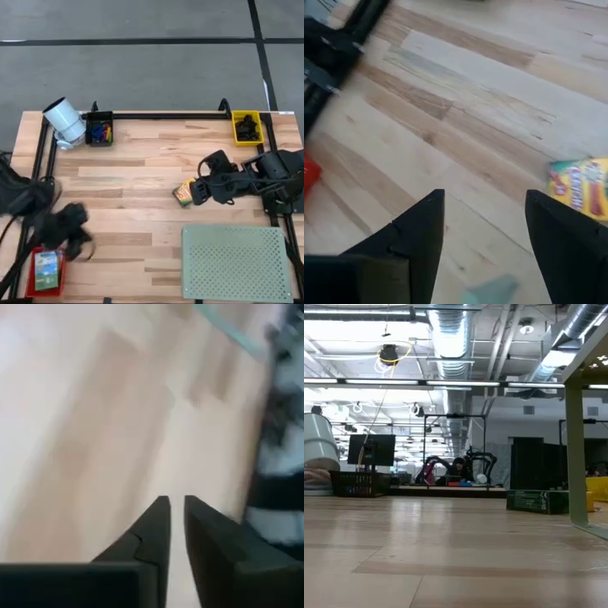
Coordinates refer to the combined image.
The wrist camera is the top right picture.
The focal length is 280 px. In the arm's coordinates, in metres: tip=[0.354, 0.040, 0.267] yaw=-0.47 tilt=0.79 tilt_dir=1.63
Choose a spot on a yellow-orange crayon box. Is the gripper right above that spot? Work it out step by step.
Yellow-orange crayon box: at (604, 188)
Going straight down, the gripper lands at: (568, 227)
Gap right in the picture ≈ 0.046 m
Gap up in the picture ≈ 0.042 m
Picture right, in the arm's axes = (cos(yaw), sin(yaw)) = (cos(-0.47), sin(-0.47)) = (0.892, -0.453)
Picture up, in the arm's axes = (-sin(yaw), cos(yaw)) = (0.453, 0.892)
Move = gap right × picture right + gap up × picture up = 0.046 × (0.892, -0.453) + 0.042 × (0.453, 0.892) = (0.060, 0.017) m
Goal = tip + move = (0.354, 0.040) + (0.060, 0.017) = (0.414, 0.057) m
Distance to move = √(0.060² + 0.017²) = 0.062 m
Lined up (within 0.02 m)? 0.062 ≥ 0.02, so no
